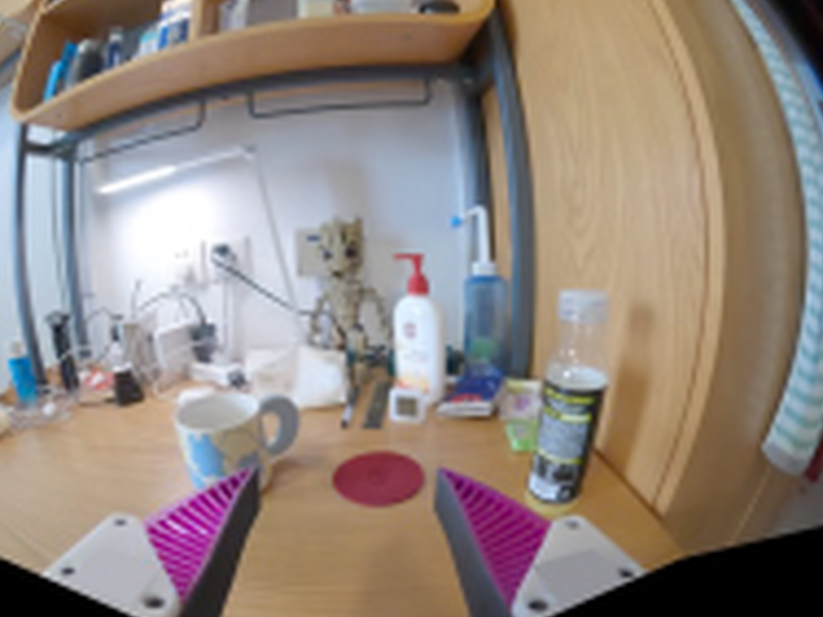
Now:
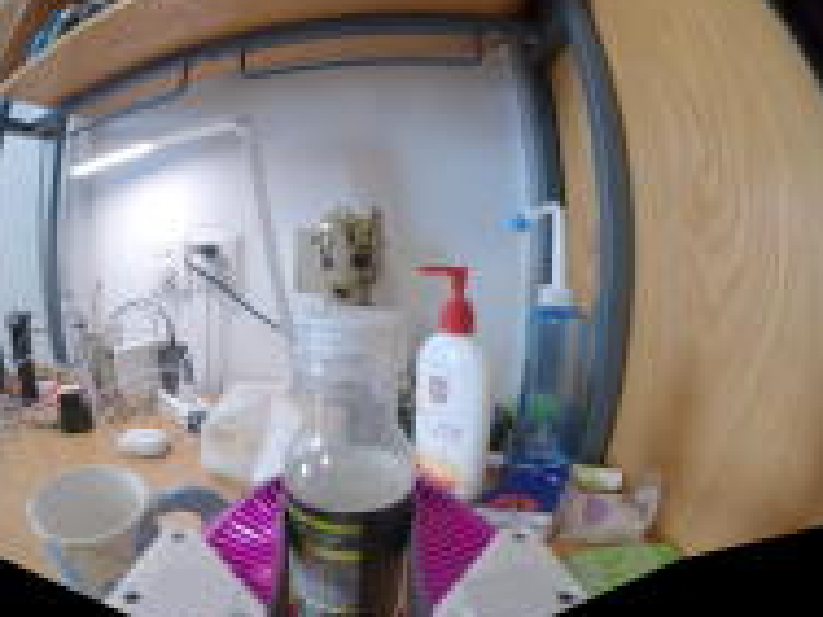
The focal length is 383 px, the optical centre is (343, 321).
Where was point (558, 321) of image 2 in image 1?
[486, 285]
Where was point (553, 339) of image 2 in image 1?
[485, 298]
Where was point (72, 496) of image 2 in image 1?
[193, 419]
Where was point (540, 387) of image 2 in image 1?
[479, 332]
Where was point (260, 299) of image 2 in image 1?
[271, 284]
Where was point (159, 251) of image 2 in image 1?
[177, 253]
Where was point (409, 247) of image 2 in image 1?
[378, 239]
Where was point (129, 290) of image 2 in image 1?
[154, 286]
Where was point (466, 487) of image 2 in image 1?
[434, 393]
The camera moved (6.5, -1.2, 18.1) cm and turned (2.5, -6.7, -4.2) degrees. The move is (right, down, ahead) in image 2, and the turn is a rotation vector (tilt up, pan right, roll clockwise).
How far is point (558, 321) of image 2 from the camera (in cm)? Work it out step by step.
Match in image 1: (486, 285)
Lens distortion: too large to triangulate
Depth: about 31.1 cm
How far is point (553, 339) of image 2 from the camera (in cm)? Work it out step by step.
Match in image 1: (485, 298)
Lens distortion: too large to triangulate
Depth: about 31.3 cm
